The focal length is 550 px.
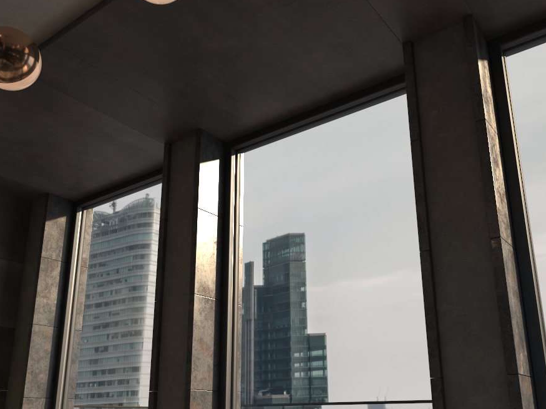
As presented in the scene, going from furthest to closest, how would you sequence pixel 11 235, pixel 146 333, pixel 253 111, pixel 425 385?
pixel 11 235 > pixel 146 333 > pixel 253 111 > pixel 425 385

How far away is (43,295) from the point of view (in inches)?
186

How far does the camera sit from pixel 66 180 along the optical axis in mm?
4796

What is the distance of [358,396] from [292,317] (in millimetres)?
654

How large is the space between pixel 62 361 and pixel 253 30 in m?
3.28

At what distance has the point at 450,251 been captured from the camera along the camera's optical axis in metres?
2.61

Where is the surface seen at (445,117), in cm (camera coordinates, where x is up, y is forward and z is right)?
(44, 285, 88)

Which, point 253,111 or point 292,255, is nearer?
point 292,255

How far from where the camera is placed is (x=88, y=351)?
4505mm

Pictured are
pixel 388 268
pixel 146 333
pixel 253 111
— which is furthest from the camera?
pixel 146 333

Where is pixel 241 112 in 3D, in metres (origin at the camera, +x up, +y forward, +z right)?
(0.62, 3.78, -0.21)

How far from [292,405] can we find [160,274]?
129cm

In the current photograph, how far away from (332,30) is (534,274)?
63.5 inches

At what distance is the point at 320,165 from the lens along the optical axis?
360 centimetres

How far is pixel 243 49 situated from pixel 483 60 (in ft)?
4.19

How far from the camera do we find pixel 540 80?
289cm

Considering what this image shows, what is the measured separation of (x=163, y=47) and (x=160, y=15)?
252 millimetres

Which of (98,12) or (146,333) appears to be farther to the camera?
(146,333)

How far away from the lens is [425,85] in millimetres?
2981

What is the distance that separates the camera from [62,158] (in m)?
4.40

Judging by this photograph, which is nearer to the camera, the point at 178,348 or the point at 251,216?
the point at 178,348

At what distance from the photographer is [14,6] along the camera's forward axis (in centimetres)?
293

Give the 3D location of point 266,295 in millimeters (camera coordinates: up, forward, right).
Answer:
(-594, 3544, -45)
